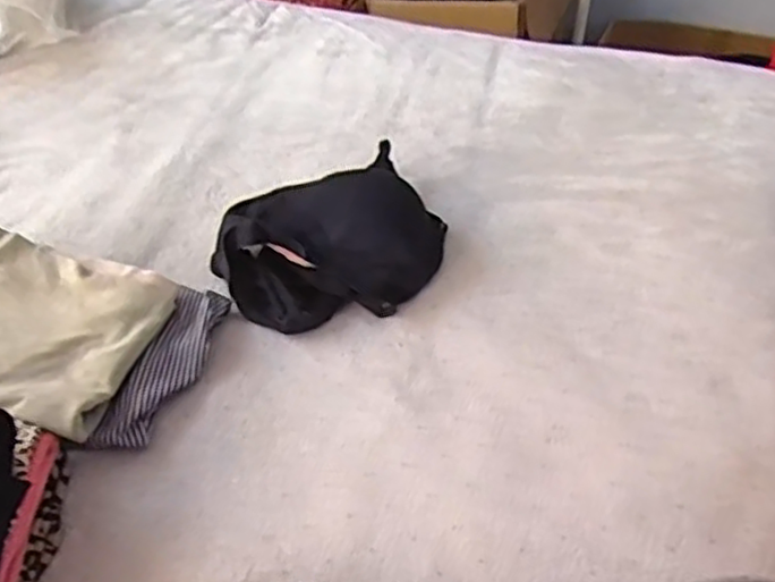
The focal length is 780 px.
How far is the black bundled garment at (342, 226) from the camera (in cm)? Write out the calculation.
Edge pixels: (234, 304), (439, 217)
Physical size: about 21.2 cm
Size in the image = sqrt((439 - 234)^2 + (304 - 217)^2) = 223 px
Depth = focal length * physical size / size in the image = 780 * 21.2 / 223 = 74.2 cm
